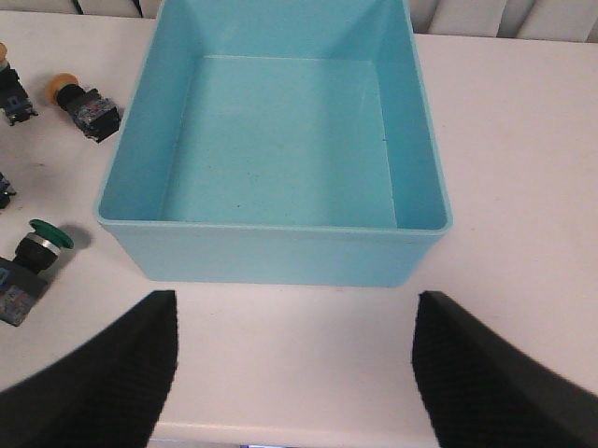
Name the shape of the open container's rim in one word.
Rectangular
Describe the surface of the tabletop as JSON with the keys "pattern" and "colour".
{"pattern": "plain", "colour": "white"}
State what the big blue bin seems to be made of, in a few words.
Smooth, opaque plastic
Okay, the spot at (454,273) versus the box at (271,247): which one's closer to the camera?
box at (271,247)
